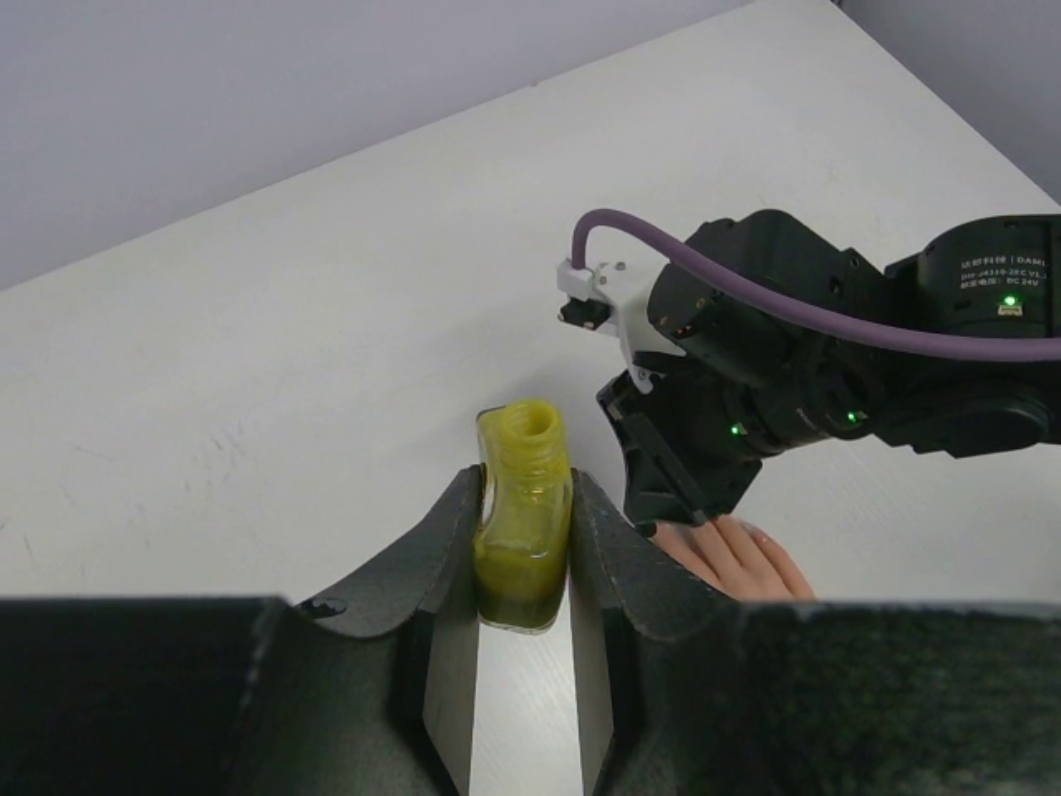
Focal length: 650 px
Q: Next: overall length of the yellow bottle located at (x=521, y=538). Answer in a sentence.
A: The physical length of the yellow bottle located at (x=521, y=538) comes to roughly 4.4 cm.
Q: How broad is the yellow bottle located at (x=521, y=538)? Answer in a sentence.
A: The yellow bottle located at (x=521, y=538) has a width of 1.6 cm.
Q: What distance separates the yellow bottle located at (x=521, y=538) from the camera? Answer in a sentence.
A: The yellow bottle located at (x=521, y=538) appears at a camera distance of 11.6 cm.
